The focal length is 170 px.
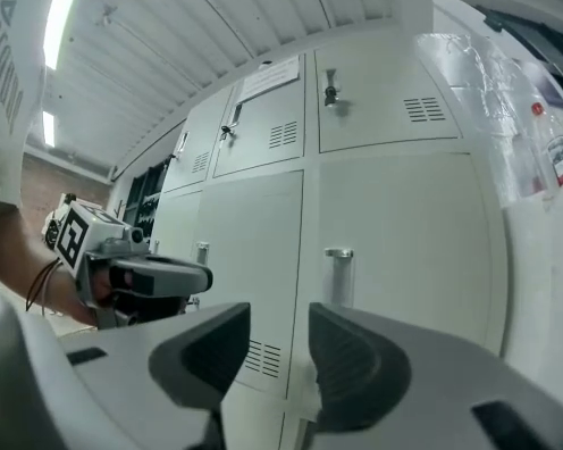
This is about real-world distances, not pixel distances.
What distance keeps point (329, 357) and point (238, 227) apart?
0.953 feet

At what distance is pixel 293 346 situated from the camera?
243 mm

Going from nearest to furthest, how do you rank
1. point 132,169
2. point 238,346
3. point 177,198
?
point 238,346 < point 177,198 < point 132,169

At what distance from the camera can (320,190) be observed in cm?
28.4

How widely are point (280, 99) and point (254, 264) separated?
1.354 feet

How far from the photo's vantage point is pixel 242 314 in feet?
0.32

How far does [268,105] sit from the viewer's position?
0.41 meters

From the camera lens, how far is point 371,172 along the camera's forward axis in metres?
0.25

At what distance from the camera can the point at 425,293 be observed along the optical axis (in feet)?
0.59

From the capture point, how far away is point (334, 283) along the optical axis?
24.0 centimetres

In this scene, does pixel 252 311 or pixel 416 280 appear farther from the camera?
pixel 252 311

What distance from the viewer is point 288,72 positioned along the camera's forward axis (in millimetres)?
404

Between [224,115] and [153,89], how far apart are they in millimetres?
1955

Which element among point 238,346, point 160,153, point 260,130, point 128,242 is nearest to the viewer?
point 238,346

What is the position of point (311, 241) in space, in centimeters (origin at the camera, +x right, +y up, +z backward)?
(4.8, -2.6, -27.1)

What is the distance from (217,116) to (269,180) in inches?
15.52

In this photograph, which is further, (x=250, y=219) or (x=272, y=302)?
(x=250, y=219)

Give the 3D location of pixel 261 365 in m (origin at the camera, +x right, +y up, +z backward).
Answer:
(-0.034, -0.249, -0.257)

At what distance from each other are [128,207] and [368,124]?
415.8cm

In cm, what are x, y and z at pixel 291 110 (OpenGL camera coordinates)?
(2.4, 27.1, -36.3)

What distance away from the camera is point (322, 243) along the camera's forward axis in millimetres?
262

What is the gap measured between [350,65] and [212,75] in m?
1.74

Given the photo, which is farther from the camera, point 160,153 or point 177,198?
point 160,153
